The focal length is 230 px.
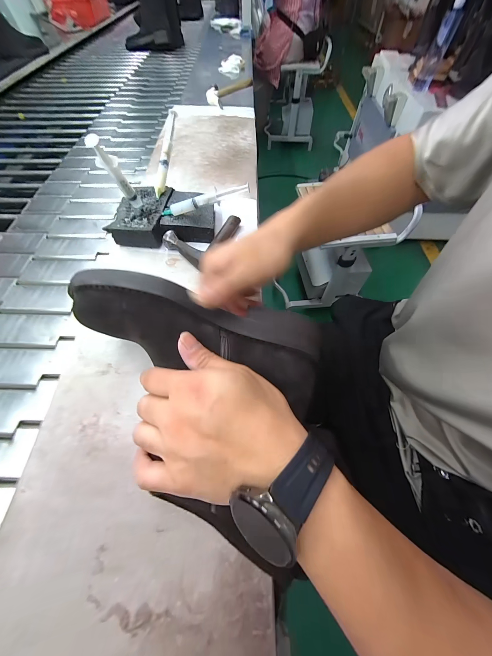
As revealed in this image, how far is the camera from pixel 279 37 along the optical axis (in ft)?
5.10

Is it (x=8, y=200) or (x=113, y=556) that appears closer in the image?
(x=113, y=556)

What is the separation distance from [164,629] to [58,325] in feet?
1.30

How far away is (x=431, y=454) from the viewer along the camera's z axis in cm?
28.8

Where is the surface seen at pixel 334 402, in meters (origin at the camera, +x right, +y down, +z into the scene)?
(0.142, 0.120, 0.365)

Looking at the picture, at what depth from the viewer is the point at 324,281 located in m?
1.01

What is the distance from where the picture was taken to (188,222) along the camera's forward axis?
0.37 m

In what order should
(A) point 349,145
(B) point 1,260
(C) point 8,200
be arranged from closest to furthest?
1. (B) point 1,260
2. (C) point 8,200
3. (A) point 349,145

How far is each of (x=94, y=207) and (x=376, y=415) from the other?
726mm

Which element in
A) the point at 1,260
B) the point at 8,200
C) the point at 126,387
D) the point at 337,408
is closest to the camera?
the point at 126,387

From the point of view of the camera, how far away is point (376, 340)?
0.36 m

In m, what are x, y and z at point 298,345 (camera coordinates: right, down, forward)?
(0.052, 0.017, 0.223)

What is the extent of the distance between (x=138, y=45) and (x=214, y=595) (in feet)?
6.99

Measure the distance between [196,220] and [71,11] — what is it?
224.7cm

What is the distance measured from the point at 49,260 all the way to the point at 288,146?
2.28 meters

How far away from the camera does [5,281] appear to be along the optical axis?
42.0cm

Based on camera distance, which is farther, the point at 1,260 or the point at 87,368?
the point at 1,260

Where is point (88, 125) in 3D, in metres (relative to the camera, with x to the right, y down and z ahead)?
(-0.543, -0.698, 0.781)

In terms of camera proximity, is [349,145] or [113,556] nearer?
[113,556]

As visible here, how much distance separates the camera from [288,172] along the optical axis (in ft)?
6.21

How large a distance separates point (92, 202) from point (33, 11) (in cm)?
181.3

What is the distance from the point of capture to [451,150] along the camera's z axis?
238 millimetres

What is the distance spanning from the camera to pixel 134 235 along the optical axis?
1.203 ft
